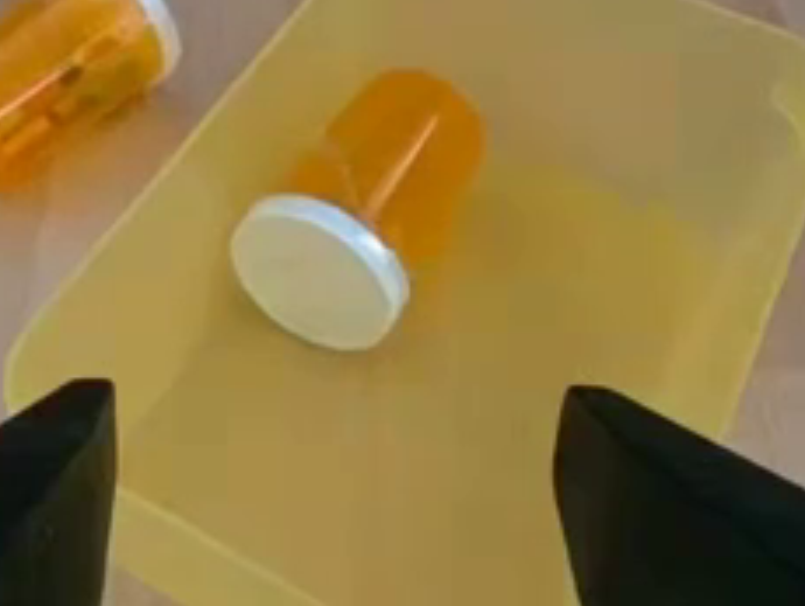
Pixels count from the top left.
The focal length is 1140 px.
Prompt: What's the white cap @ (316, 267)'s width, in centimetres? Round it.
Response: 4cm

